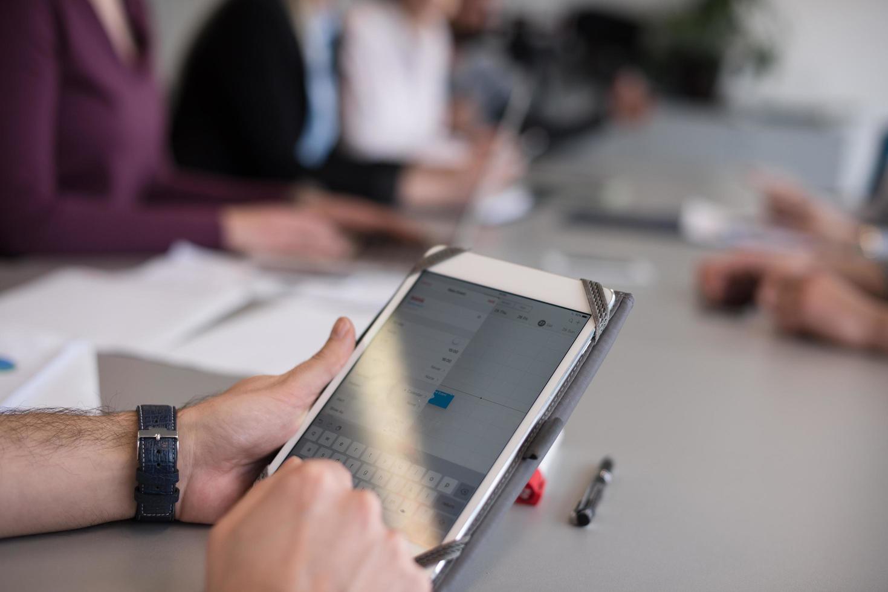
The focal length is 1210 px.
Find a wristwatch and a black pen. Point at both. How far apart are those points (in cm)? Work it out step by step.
Wristwatch: pixel (156, 463), depth ≈ 69.1 cm
Black pen: pixel (592, 495), depth ≈ 76.0 cm
Offset across the image ≈ 25.9 cm
Depth offset = 76.0 − 69.1 = 6.9 cm
Total distance = √(offset across the image² + depth offset²) = √(25.9² + 6.9²) = 26.8 cm
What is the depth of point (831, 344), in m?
1.125
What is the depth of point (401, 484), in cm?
65.9
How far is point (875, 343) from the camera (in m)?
1.108
